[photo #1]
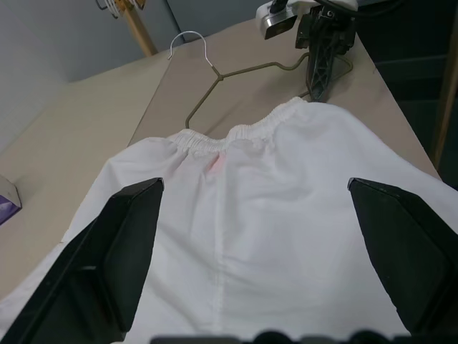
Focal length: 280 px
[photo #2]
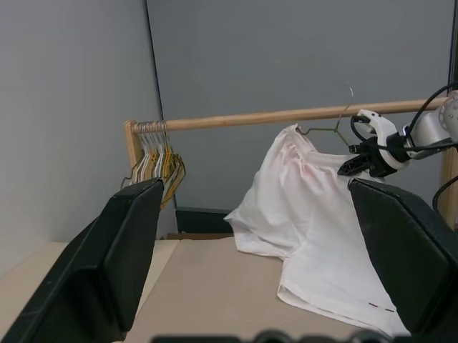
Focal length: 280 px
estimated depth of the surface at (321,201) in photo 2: 24.2 inches
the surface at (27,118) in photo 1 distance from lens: 29.1 inches
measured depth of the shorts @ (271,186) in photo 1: 10.7 inches
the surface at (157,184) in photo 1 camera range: 3.9 inches
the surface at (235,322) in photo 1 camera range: 8.0 inches
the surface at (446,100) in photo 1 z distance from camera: 30.5 inches
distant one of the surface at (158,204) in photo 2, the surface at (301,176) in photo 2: the surface at (301,176) in photo 2
